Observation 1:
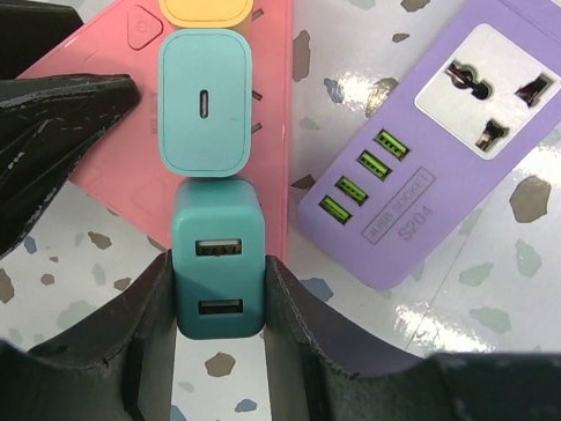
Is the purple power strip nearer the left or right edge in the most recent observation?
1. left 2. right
2
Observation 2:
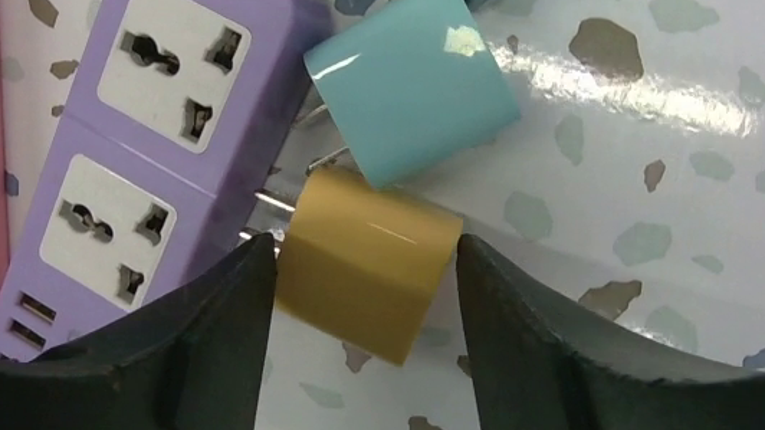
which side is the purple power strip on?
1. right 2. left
2
